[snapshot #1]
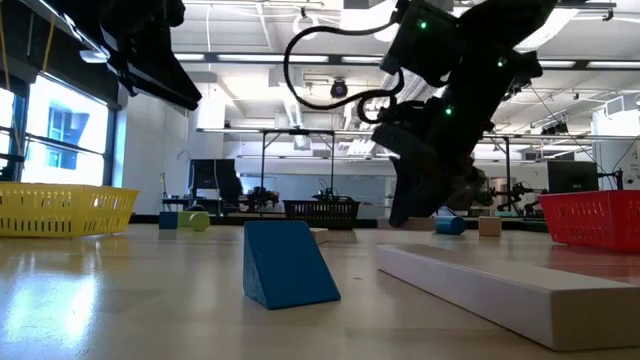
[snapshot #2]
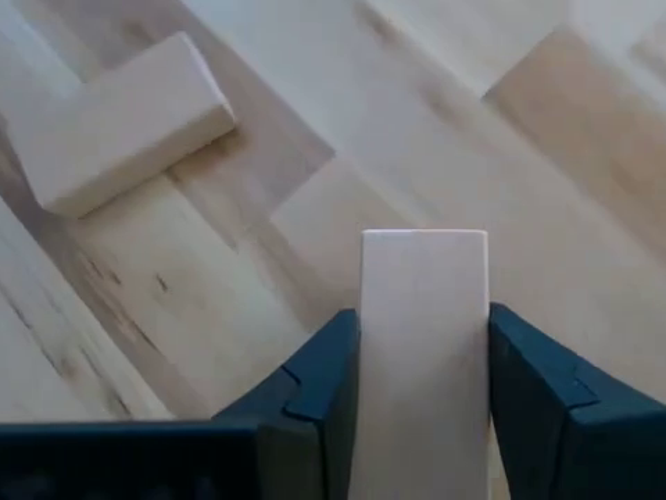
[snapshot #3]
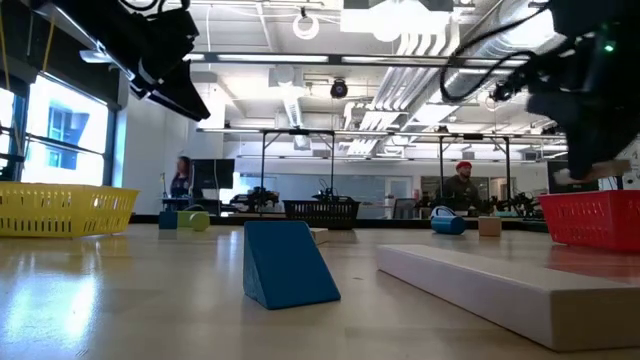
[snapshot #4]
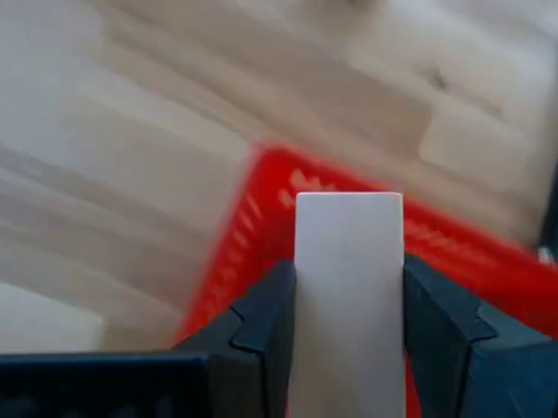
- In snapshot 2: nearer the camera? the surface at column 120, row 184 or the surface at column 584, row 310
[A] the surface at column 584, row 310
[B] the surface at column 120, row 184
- A
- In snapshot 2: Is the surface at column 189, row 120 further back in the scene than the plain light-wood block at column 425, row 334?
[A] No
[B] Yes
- B
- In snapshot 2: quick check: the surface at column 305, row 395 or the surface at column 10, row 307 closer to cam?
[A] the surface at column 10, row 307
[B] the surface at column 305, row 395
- B
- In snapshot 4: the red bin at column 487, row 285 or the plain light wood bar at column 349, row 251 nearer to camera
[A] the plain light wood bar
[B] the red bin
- A
